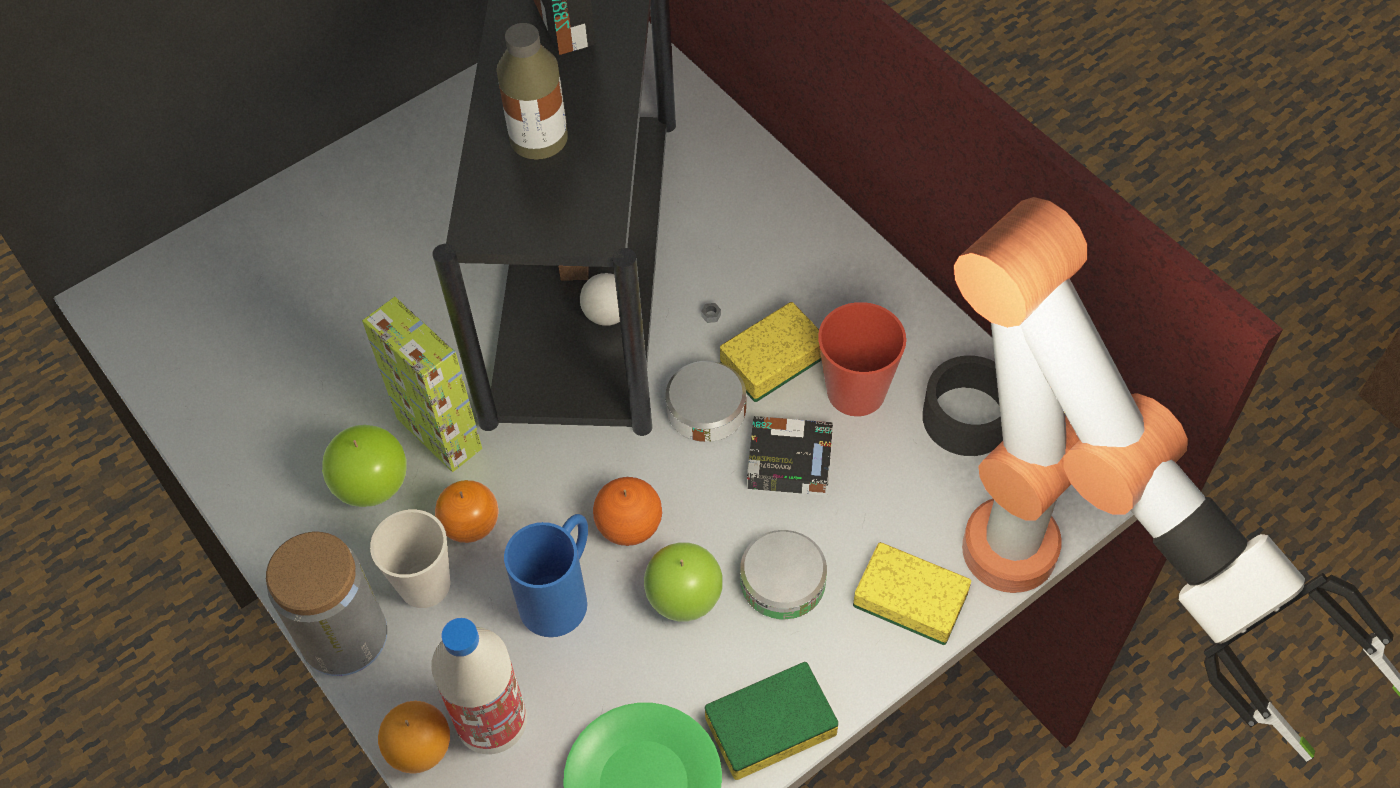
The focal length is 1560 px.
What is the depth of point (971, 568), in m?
1.547
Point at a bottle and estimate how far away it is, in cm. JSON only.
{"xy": [531, 94], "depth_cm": 140.3}
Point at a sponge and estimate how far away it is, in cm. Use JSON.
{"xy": [773, 351], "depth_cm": 166.3}
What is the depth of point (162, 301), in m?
1.763
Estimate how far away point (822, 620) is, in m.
1.532
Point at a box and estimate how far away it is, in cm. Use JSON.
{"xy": [789, 455], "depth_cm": 160.4}
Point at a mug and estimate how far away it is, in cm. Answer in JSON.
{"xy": [546, 564], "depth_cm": 154.0}
